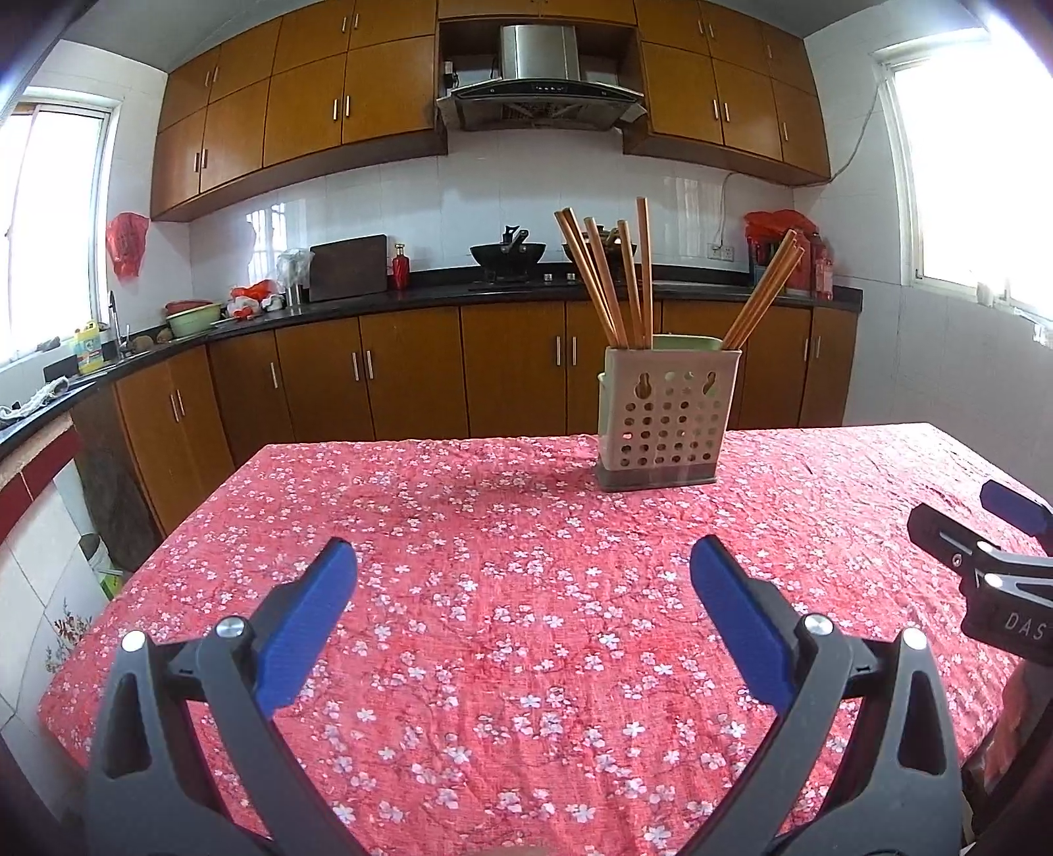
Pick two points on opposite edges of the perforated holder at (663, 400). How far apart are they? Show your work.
True size ≈ 15.6 cm
Edges: (665, 486), (671, 335)
Apparent size = √((671 − 665)² + (486 − 335)²) = 151 px
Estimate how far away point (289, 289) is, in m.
1.715
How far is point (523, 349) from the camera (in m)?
1.473
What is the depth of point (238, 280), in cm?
175.8
